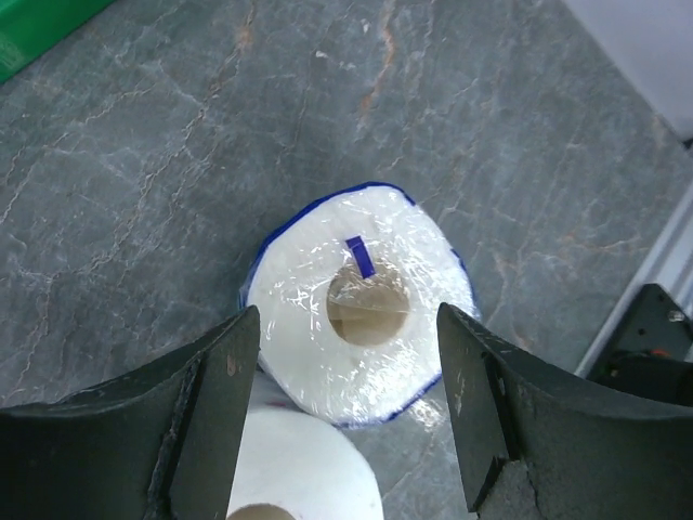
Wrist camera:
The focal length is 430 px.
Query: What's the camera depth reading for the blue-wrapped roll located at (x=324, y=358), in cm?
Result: 18.2
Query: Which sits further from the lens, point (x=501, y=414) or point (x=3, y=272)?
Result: point (x=3, y=272)
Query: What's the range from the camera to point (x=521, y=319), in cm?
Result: 34.3
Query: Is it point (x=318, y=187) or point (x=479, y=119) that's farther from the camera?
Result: point (x=479, y=119)
